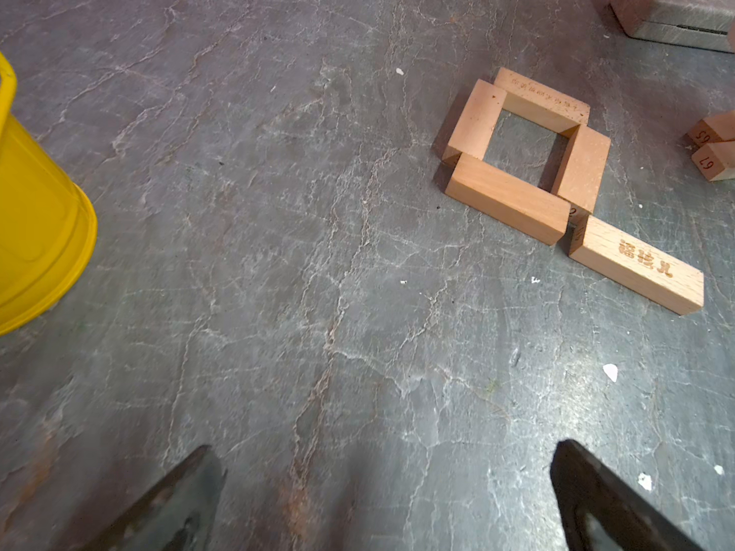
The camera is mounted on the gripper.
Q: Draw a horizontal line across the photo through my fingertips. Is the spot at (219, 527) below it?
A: yes
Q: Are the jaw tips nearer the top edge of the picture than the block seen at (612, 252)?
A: no
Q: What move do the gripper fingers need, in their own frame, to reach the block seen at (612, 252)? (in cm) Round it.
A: 14 cm right; 0 cm up; 13 cm forward
